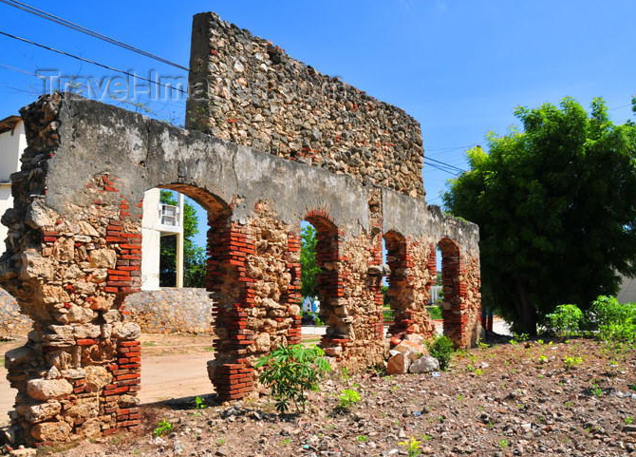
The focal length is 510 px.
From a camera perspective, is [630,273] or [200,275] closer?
[630,273]

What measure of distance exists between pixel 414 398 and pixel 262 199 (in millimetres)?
3758

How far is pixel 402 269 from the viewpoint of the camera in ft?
37.1

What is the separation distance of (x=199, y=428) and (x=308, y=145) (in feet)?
16.9

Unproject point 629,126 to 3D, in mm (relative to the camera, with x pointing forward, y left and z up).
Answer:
(16321, -9882, 3220)

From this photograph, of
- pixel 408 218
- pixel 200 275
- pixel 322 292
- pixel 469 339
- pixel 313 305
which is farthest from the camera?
pixel 313 305

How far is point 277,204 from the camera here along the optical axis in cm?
815

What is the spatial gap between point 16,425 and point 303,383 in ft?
10.7

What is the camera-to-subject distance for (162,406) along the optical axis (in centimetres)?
708

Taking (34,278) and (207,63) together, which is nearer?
(34,278)

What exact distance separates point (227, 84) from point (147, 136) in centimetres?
197

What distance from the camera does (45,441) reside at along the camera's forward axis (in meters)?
5.18

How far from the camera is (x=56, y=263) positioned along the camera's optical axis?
5502mm

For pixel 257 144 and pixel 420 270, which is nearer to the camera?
pixel 257 144

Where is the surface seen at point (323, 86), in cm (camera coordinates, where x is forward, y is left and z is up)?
(983, -10, 272)

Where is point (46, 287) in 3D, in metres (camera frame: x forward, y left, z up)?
(5.42, 2.89, -0.62)

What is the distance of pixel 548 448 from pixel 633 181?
1344cm

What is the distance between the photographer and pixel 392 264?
11510 millimetres

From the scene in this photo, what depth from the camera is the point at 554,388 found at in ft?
25.9

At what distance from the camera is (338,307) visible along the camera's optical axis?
9.33 m

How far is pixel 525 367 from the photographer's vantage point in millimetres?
9682

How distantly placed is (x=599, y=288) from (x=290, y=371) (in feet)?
44.7

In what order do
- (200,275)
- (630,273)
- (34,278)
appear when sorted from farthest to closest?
1. (200,275)
2. (630,273)
3. (34,278)
